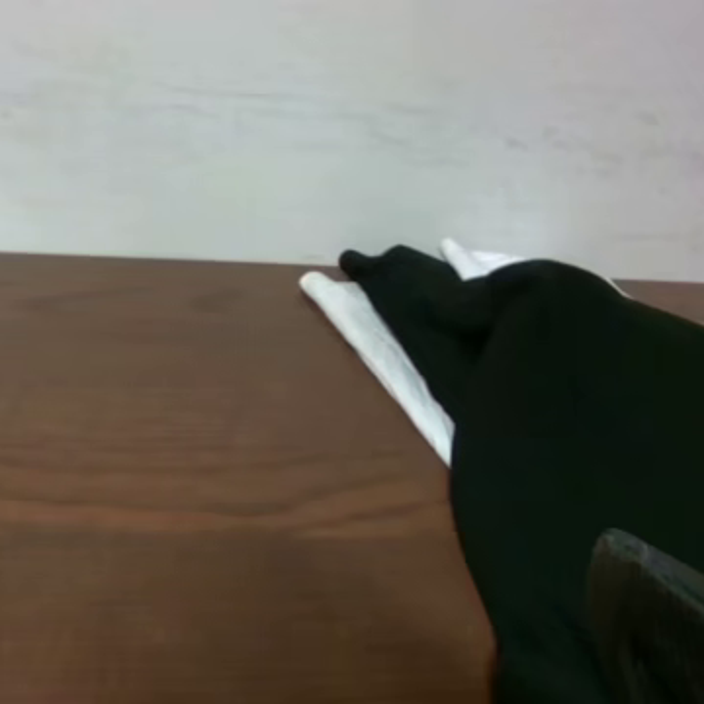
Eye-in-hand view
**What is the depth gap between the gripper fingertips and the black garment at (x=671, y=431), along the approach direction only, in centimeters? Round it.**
Only counting the approach direction, the black garment at (x=671, y=431) is forward of the fingertip plane by 25 cm.

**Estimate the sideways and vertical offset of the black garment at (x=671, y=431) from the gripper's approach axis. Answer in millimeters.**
The alignment correction needed for the black garment at (x=671, y=431) in the gripper's own frame is 233 mm right and 126 mm down.

